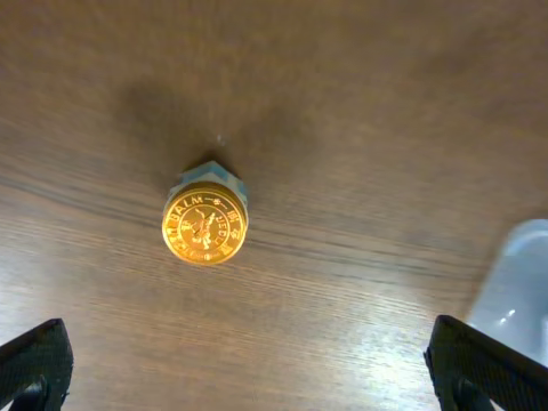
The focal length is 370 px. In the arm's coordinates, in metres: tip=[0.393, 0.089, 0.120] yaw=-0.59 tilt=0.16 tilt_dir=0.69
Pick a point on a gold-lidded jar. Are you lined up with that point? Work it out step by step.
Gold-lidded jar: at (204, 210)
Where the gripper would land: (243, 225)
Gap right in the image ≈ -0.018 m
Gap up in the image ≈ 0.007 m
Image right, in the arm's axes = (cos(yaw), sin(yaw)) = (cos(-0.59), sin(-0.59)) = (0.831, -0.556)
Image up, in the arm's axes = (-sin(yaw), cos(yaw)) = (0.556, 0.831)
Move = gap right * image right + gap up * image up = -0.018 * (0.831, -0.556) + 0.007 * (0.556, 0.831) = (-0.011, 0.016) m
Target = tip + move = (0.393, 0.089) + (-0.011, 0.016) = (0.382, 0.105) m
Distance to move = sqrt((-0.011)^2 + 0.016^2) = 0.019 m
Lined up (within 0.02 m)? 0.019 < 0.02, so yes
